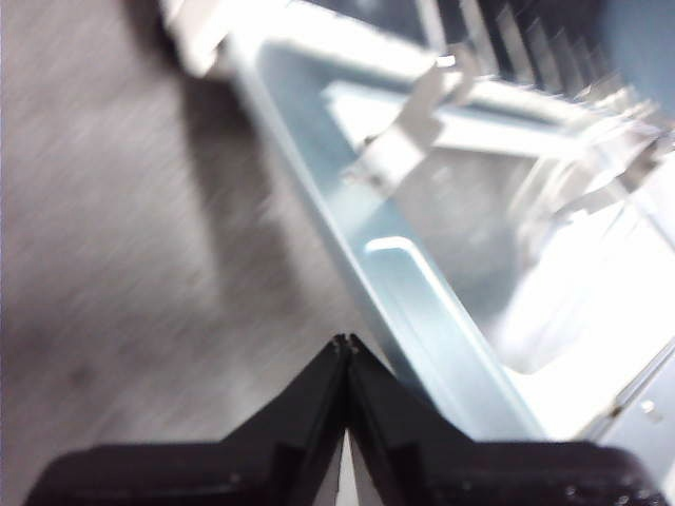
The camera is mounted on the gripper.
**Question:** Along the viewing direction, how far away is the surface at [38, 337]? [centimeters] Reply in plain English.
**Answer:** Looking through the camera, the surface at [38, 337] is about 13.9 centimetres away.

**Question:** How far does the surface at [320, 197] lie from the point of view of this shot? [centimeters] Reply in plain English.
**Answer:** Relative to the camera, the surface at [320, 197] sits at a depth of 13.7 centimetres.

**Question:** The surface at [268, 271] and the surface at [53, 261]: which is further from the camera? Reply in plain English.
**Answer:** Of the surface at [268, 271] and the surface at [53, 261], the one with the larger depth is the surface at [268, 271].

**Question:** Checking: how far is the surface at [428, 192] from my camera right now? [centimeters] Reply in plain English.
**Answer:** From the look of it, the surface at [428, 192] is 30.0 centimetres from the camera.

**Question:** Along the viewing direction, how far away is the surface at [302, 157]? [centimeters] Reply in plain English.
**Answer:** The camera is separated from the surface at [302, 157] by 14.3 centimetres.

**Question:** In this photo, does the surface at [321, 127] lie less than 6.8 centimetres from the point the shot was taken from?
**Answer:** No

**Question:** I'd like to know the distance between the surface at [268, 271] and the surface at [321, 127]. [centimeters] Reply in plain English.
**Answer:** Measured in 3D, the distance from the surface at [268, 271] to the surface at [321, 127] is 7.0 centimetres.

